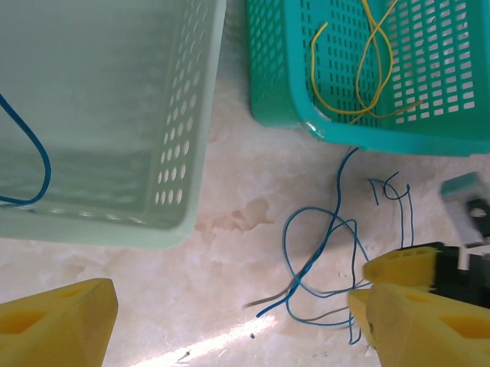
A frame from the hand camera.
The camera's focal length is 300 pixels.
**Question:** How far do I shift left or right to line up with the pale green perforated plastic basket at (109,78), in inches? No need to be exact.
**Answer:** Estimate: 4 in left.

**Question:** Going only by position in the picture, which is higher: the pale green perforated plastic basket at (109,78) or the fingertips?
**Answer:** The pale green perforated plastic basket at (109,78) is higher in the picture.

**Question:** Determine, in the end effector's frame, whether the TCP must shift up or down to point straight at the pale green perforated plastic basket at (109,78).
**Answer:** Move the gripper up.

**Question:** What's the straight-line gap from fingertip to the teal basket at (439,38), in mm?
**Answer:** Distance is 376 mm.

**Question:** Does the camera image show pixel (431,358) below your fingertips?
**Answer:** Yes.

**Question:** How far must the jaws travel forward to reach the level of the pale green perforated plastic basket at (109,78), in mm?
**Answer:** About 168 mm, forward only.

